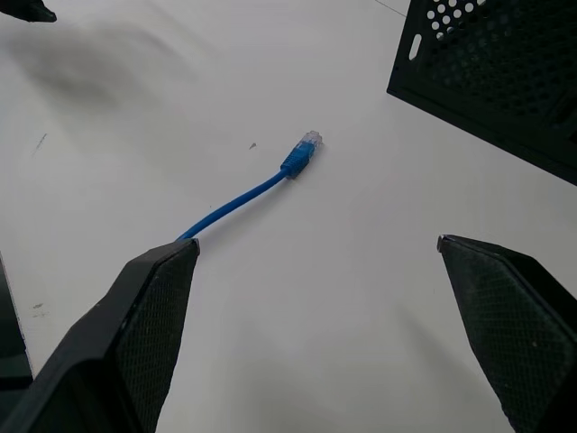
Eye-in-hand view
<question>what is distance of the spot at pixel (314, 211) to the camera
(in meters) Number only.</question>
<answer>0.214</answer>
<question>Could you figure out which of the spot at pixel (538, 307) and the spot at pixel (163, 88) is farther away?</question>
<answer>spot at pixel (163, 88)</answer>
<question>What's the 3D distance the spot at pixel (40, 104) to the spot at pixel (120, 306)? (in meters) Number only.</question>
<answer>0.286</answer>
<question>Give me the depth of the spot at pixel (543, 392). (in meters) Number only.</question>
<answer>0.062</answer>
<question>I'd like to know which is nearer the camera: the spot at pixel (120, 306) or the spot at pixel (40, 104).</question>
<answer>spot at pixel (120, 306)</answer>
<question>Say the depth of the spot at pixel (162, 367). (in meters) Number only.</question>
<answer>0.075</answer>
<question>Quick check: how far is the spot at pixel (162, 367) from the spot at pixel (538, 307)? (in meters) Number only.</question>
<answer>0.074</answer>
